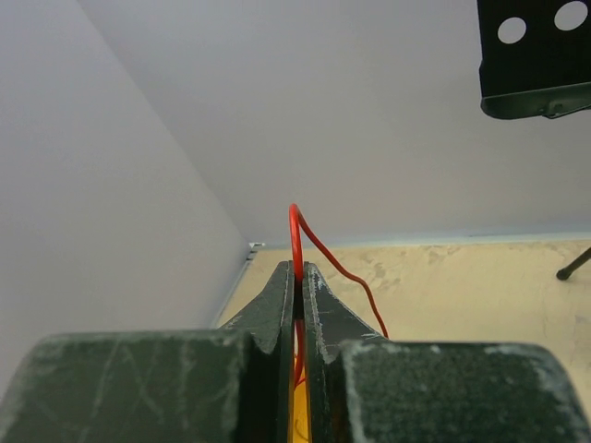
Is point (218, 284) more distant from the camera than 50 centimetres? Write 1 for yes and 0 for no. Answer: 1
Determine whether point (537, 200) is positioned at a distance of less than 200 centimetres from the camera. Write 1 for yes and 0 for no. Answer: 1
How far away from the viewer does point (275, 91) sit? Answer: 73.8 centimetres
How far is it from point (438, 41) over to point (275, 91)? Answer: 31.8 centimetres
Tell me the distance from the viewpoint to point (240, 149). Answer: 88.5 centimetres
How far would I have to move to get from point (470, 261) to point (537, 200) in a straight line? Answer: 17.3 centimetres
How big is the depth gap between point (438, 41) and point (539, 22)? Answer: 26.1 centimetres
